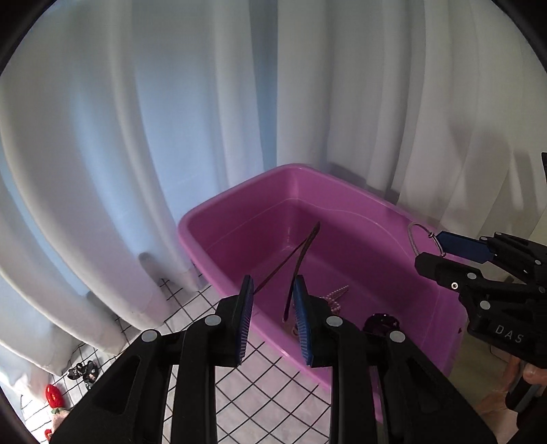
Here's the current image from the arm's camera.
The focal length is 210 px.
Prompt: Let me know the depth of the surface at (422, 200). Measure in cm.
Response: 28.0 centimetres

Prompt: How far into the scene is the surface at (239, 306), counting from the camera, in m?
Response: 0.092 metres

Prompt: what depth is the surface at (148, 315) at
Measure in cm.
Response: 28.7 centimetres

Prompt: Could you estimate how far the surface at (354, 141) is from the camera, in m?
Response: 0.366 metres

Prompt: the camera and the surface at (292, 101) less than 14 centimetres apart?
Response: no

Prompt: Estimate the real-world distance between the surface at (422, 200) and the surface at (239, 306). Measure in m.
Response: 0.329 metres

